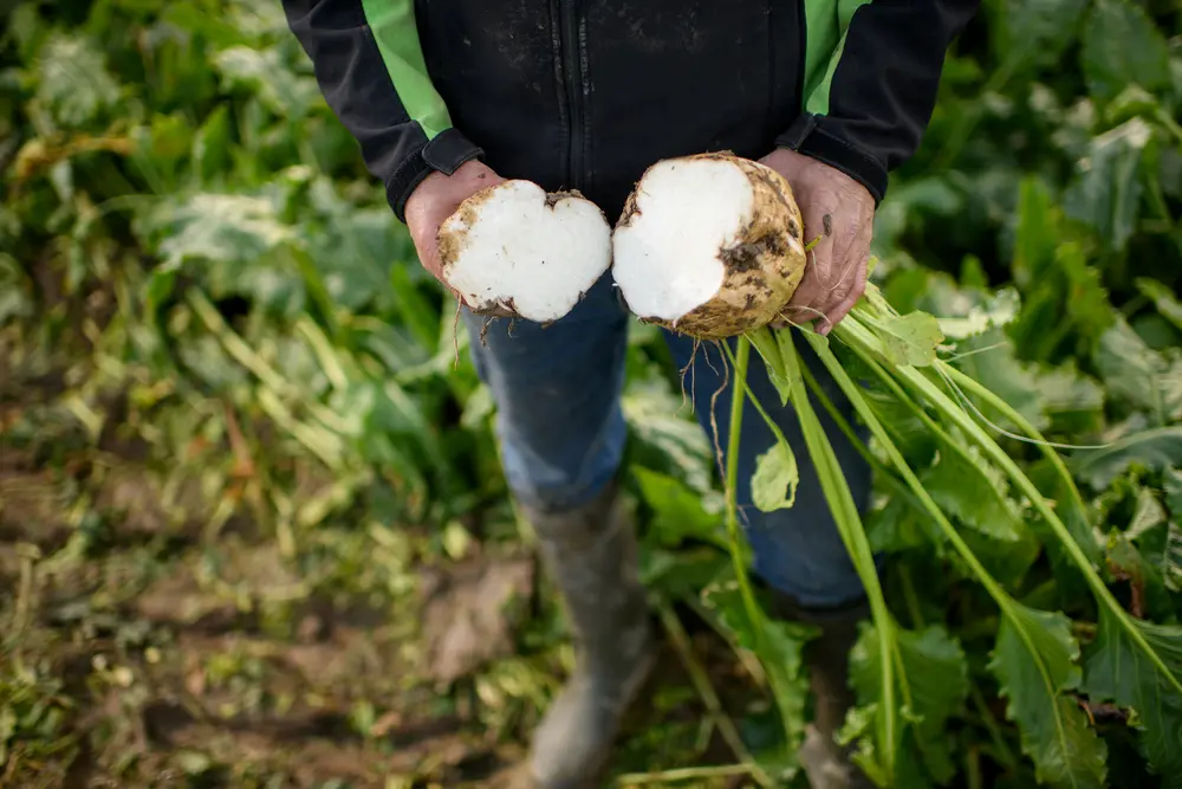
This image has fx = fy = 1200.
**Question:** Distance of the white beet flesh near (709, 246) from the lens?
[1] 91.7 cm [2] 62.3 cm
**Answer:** 1

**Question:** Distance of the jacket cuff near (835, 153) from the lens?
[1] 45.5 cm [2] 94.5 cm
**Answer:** 2

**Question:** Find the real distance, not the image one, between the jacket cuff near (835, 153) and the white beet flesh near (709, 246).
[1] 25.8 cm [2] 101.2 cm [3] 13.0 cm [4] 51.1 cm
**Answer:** 3

